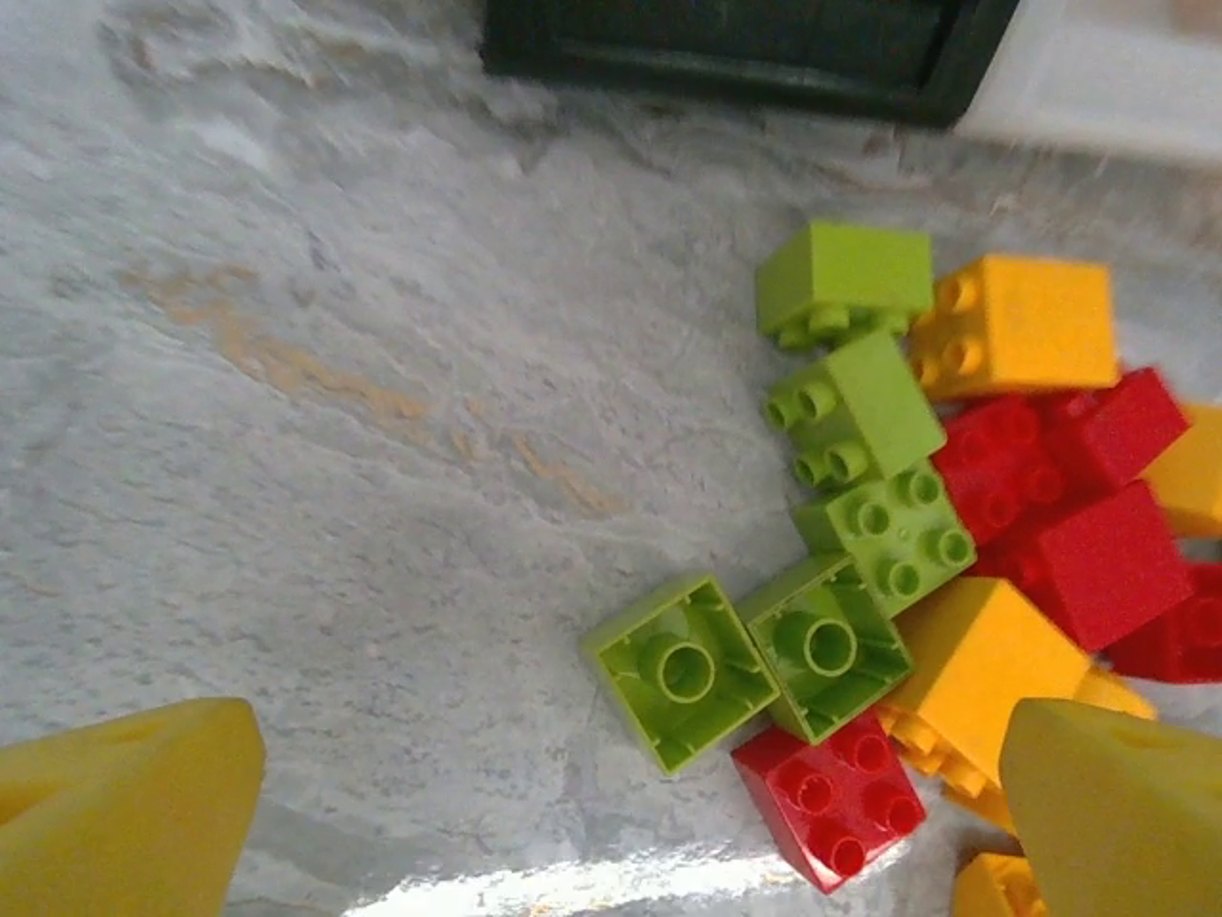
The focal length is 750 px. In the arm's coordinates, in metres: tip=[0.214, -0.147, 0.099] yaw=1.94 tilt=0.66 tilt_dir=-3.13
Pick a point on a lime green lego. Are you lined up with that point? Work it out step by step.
Lime green lego: pixel (676, 658)
Spot straight below the gripper: (534, 666)
Error right in the image ≈ 0.031 m
Error up in the image ≈ 0.003 m
Image right, in the arm's axes = (cos(yaw), sin(yaw)) = (cos(1.94), sin(1.94)) = (-0.361, 0.933)
Image up, in the arm's axes = (-sin(yaw), cos(yaw)) = (-0.933, -0.361)
Move = error right × image right + error up × image up = 0.031 × (-0.361, 0.933) + 0.003 × (-0.933, -0.361) = (-0.014, 0.028) m
New position = tip + move = (0.214, -0.147) + (-0.014, 0.028) = (0.200, -0.119) m
Length of the move = √((-0.014)² + 0.028²) = 0.031 m
Lined up (within 0.02 m)? 0.031 ≥ 0.02, so no
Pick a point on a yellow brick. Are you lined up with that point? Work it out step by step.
Yellow brick: pixel (1016, 323)
Spot straight below the gripper: (534, 666)
Error right in the image ≈ 0.112 m
Error up in the image ≈ 0.082 m
Image right, in the arm's axes = (cos(yaw), sin(yaw)) = (cos(1.94), sin(1.94)) = (-0.361, 0.933)
Image up, in the arm's axes = (-sin(yaw), cos(yaw)) = (-0.933, -0.361)
Move = error right × image right + error up × image up = 0.112 × (-0.361, 0.933) + 0.082 × (-0.933, -0.361) = (-0.117, 0.075) m
New position = tip + move = (0.214, -0.147) + (-0.117, 0.075) = (0.097, -0.072) m
Length of the move = √((-0.117)² + 0.075²) = 0.139 m
Lined up (within 0.02 m)? 0.139 ≥ 0.02, so no
